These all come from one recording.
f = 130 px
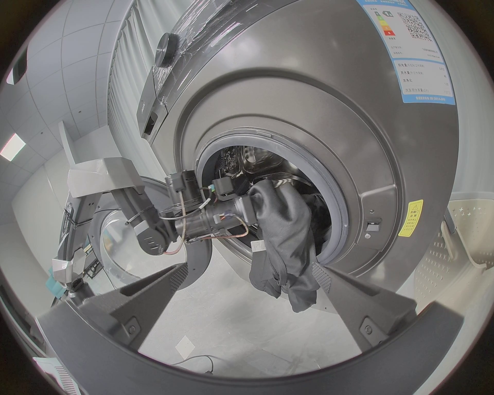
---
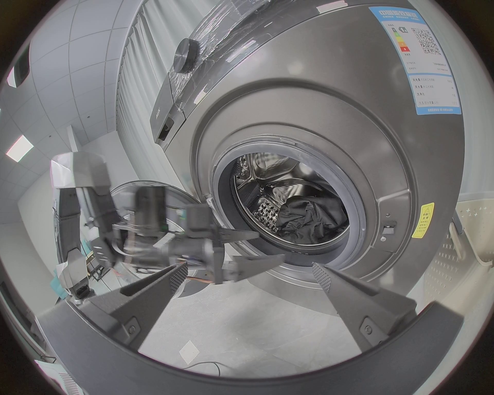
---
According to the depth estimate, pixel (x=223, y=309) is 22 inches from the camera.
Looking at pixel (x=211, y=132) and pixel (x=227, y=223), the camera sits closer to pixel (x=211, y=132).
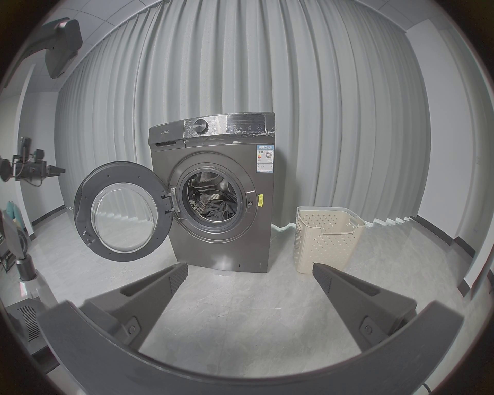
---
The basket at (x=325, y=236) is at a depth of 24 inches.
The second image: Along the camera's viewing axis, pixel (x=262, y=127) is 7 inches out.
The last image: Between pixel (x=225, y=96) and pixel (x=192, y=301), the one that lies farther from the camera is pixel (x=225, y=96).
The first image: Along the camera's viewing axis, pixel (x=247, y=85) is 5 inches out.
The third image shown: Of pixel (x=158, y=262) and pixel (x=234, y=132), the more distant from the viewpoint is pixel (x=158, y=262).
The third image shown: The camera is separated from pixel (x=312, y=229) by 24 inches.
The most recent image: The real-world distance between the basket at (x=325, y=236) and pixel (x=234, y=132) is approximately 25 inches.
